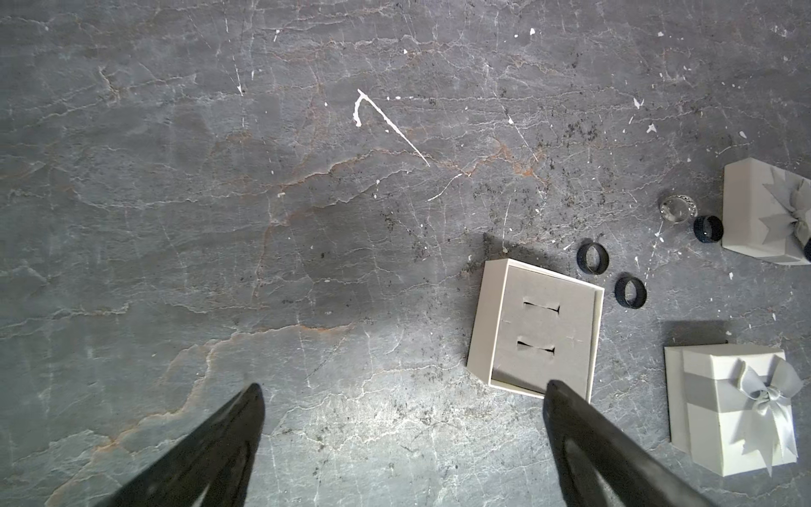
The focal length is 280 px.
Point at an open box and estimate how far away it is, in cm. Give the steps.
Location: (536, 326)
Opposite edges: (474, 319), (598, 342)
Size in pixels = √((598 - 474)² + (342 - 319)²) = 126 px
True size ≈ 7.9 cm
Depth = focal length · true size / size in pixels = 280 · 7.9 / 126 = 17.6 cm
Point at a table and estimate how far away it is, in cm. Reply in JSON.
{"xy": [219, 219], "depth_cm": 17.4}
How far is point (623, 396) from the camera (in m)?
0.219
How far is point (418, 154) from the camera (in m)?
0.204
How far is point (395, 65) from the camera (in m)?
0.207
